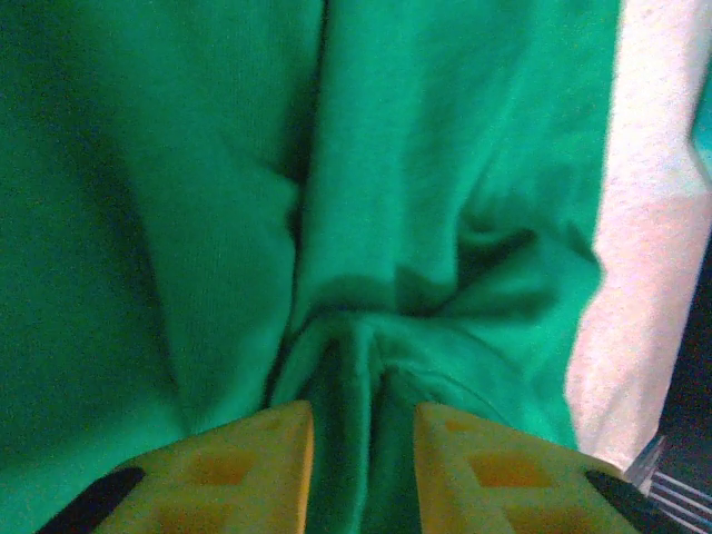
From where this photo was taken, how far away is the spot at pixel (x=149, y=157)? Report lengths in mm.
82mm
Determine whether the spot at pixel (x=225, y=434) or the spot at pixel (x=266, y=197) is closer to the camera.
The spot at pixel (x=225, y=434)
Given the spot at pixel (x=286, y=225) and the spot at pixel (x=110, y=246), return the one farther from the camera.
The spot at pixel (x=286, y=225)
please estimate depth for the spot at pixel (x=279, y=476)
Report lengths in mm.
62mm
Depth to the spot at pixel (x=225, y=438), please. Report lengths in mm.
73mm
